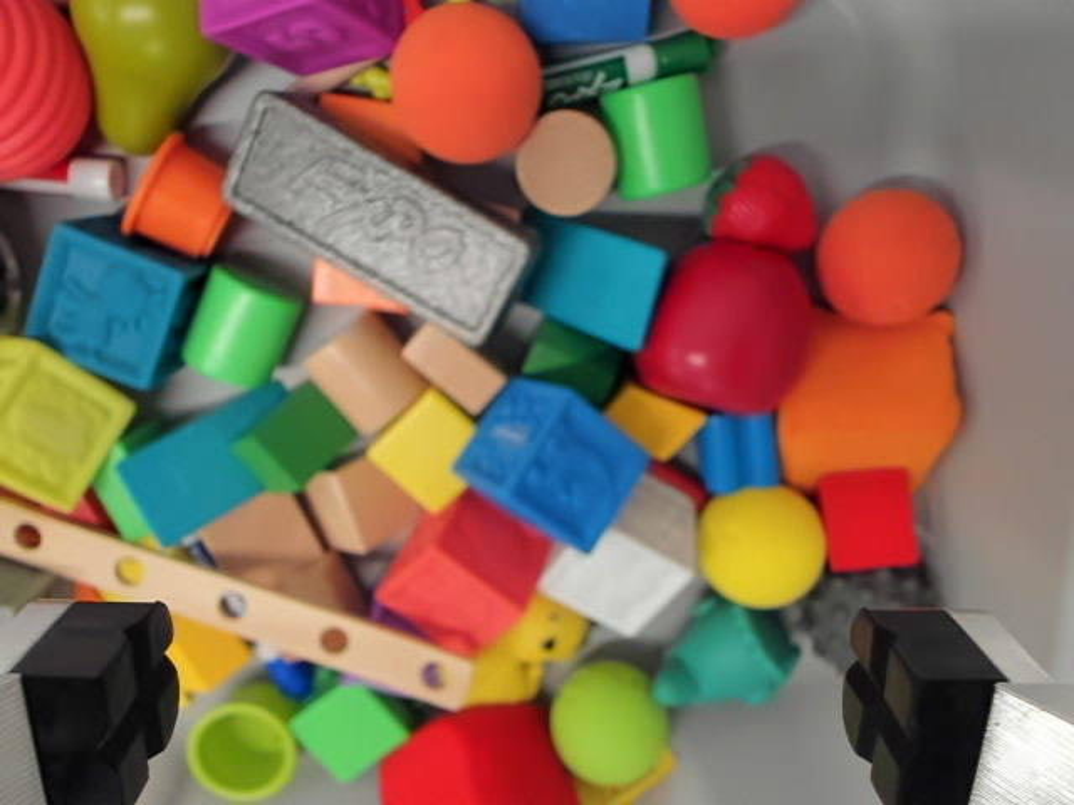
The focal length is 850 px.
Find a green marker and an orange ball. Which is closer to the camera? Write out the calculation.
Green marker: pixel (576, 83), depth ≈ 36.9 cm
Orange ball: pixel (464, 62), depth ≈ 31.5 cm
Depths: 31.5 < 36.9
Answer: orange ball
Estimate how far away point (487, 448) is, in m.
0.37
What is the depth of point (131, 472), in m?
0.38
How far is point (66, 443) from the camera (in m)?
0.37
